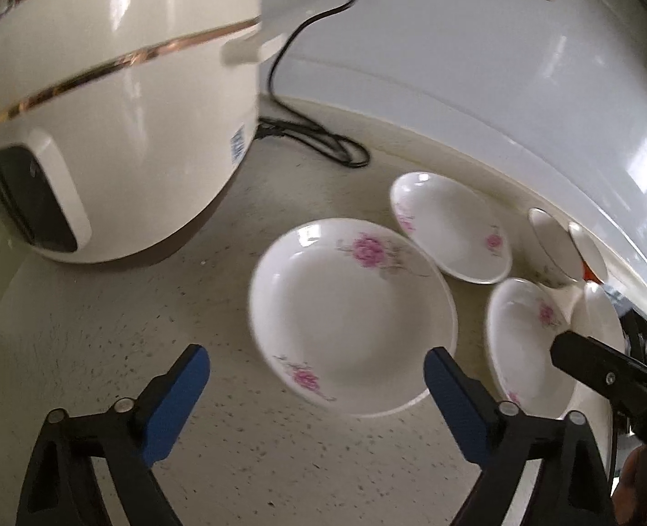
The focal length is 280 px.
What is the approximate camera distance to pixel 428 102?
0.309 meters

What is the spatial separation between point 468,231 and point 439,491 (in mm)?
277

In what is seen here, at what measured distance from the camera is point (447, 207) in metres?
0.318

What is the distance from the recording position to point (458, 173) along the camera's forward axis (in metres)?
0.373

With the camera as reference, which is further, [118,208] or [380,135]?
[380,135]

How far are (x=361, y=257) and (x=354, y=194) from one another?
0.315 ft

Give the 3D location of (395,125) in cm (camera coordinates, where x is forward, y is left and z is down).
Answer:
(34.4, -9.9, -18.8)

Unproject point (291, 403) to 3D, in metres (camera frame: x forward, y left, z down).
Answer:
(0.172, 0.021, 0.094)

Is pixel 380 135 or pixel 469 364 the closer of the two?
pixel 469 364

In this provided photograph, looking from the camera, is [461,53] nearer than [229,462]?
No

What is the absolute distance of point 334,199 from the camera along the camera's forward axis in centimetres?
29.6

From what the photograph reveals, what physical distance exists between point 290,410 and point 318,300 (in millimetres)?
89

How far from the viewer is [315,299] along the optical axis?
0.729 feet

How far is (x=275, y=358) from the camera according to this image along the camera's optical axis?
17.4 cm

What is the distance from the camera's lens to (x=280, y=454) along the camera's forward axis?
0.149 meters

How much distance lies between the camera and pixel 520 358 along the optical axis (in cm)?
22.9

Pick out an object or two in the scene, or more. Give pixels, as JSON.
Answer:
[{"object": "cream rice cooker", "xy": [111, 128]}]

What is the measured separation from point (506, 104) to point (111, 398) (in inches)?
20.52
